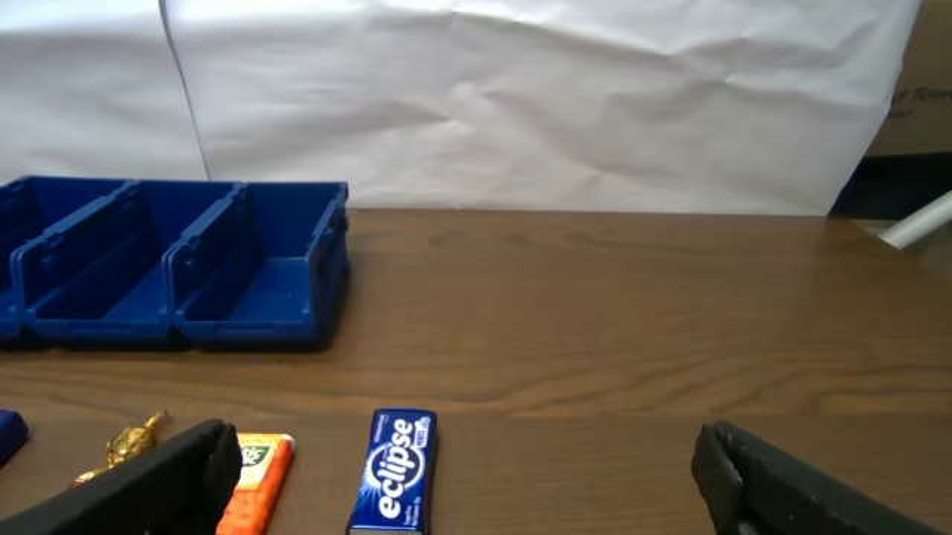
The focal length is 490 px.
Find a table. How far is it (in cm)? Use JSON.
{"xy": [640, 327], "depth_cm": 41.8}
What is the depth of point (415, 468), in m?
0.263
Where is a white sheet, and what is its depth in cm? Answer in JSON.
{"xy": [521, 104], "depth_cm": 55.9}
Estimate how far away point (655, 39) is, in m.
0.530
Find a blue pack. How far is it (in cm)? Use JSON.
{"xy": [394, 471], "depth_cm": 26.0}
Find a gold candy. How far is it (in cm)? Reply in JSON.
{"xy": [139, 437], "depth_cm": 28.7}
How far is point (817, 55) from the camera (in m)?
0.546
